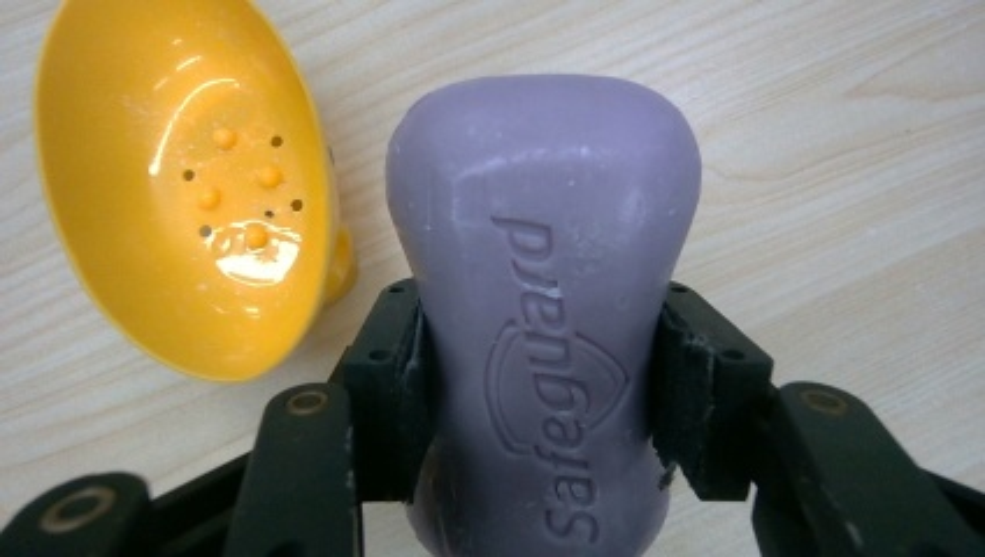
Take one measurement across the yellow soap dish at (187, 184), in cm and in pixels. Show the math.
Real size: about 7.6 cm
Edge pixels: (54, 214), (328, 150)
Size in pixels = sqrt((328 - 54)^2 + (214 - 150)^2) = 281 px
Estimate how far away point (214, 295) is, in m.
0.160
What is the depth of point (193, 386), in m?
0.186
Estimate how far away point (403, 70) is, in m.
0.202
